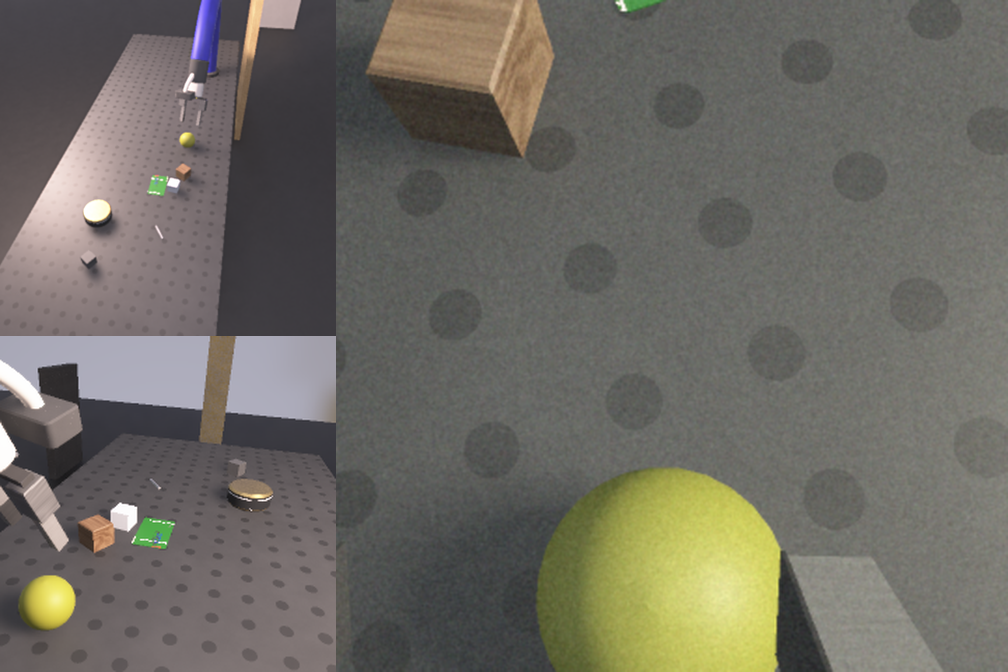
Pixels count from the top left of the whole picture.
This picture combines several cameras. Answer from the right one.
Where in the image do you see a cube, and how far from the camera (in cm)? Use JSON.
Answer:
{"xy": [463, 72], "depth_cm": 20.3}

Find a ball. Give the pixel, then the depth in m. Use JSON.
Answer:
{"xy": [660, 580], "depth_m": 0.147}

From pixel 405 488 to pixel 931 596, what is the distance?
142 millimetres

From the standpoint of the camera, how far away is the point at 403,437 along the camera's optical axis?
215mm

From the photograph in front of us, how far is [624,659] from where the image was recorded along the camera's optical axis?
0.146 metres

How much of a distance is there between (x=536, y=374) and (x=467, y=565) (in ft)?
0.180

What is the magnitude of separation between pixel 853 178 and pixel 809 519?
10.0cm

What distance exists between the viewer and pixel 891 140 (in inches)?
9.15

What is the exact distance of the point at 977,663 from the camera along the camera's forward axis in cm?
19.3

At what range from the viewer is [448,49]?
205 millimetres

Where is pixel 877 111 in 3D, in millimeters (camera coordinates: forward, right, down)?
(235, 62, -68)

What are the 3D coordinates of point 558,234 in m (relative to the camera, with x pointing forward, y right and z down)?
(0.229, -0.034, -0.031)

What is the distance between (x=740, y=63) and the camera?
0.794 ft

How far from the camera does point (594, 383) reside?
21.6 cm

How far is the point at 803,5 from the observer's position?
0.809 feet
